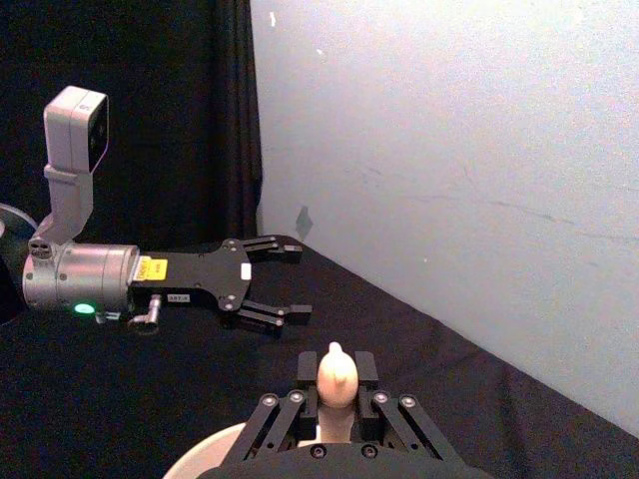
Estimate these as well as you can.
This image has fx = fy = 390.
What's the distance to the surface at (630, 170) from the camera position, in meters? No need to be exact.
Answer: 0.33
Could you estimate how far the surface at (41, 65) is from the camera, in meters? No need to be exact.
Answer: 0.74
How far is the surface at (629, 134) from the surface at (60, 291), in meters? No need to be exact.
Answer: 0.48
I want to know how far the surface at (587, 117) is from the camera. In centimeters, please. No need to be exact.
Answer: 35
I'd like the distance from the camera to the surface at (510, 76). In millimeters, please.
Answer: 407
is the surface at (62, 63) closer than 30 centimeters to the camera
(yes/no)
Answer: No
